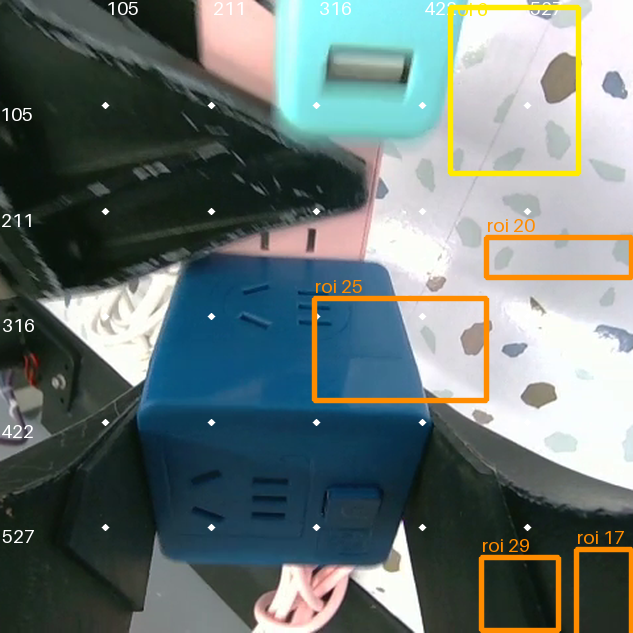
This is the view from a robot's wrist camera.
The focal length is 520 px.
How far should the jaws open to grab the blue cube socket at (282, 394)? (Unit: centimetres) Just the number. 5.6
